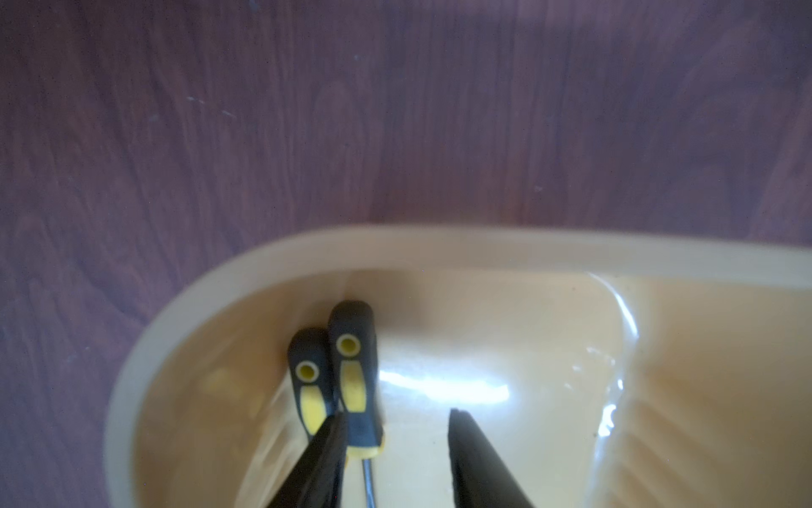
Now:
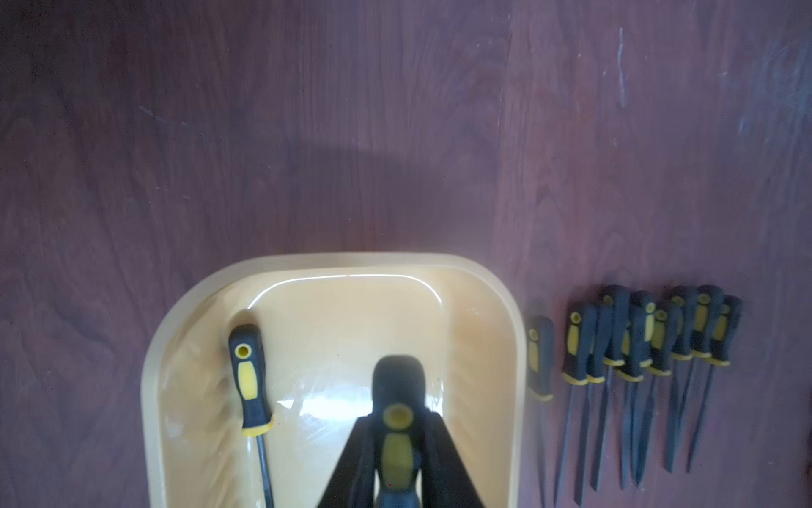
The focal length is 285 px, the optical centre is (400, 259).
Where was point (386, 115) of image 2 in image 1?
out of view
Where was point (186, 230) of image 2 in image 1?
[231, 169]
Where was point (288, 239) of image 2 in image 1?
[380, 190]
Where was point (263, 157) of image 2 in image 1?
[346, 40]
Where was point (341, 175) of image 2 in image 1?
[478, 75]
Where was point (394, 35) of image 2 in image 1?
out of view
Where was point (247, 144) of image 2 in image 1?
[321, 16]
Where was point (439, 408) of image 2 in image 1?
[586, 479]
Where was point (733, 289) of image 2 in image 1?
out of view
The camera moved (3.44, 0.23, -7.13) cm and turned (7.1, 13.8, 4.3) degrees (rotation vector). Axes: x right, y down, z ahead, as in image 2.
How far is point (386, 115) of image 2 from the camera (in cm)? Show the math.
Same point in image 1: out of view, so can't triangulate
Depth ≈ 17.7 cm
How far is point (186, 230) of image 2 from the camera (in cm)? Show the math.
Same point in image 1: (231, 169)
Lens distortion: small
With the camera's turn undone = (231, 169) rotated by (-7.1, -13.8, -4.3) degrees = (122, 210)
Parallax in x = 122 − 186 = -64 px
Pixels from centre = 122 − 400 = -278 px
Depth = (focal length × move right − pixels from centre × move ahead) / parallax = (285 × 3.44 − (-278) × (-7.13)) / (-64) = (980.4 − 1982.14) / (-64) = -1001.74 / (-64) = 15.7 cm
